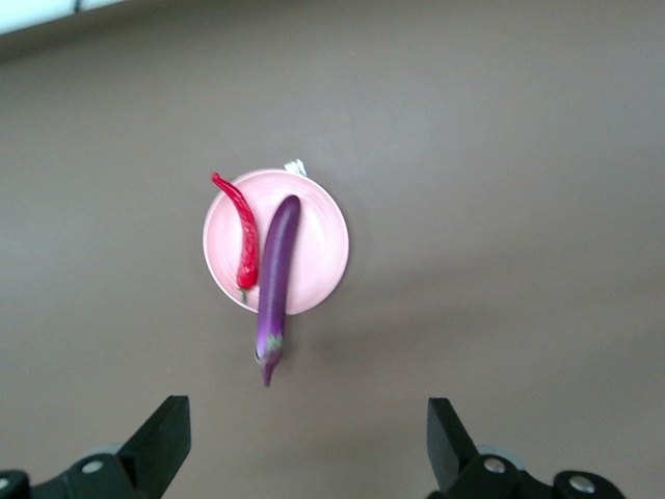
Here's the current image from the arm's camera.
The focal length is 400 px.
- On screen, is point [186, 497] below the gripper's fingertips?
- Yes.
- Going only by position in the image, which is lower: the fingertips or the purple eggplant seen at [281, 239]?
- The fingertips.
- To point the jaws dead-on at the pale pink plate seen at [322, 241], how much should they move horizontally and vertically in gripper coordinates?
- Left by 8 millimeters and up by 44 millimeters.
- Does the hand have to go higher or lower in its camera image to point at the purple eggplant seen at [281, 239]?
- Up.
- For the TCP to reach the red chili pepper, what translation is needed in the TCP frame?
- Left by 110 millimeters, up by 7 millimeters and forward by 387 millimeters.
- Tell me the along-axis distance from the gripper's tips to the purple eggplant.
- ~375 millimeters.
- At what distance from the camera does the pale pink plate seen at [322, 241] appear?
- ~557 millimeters.
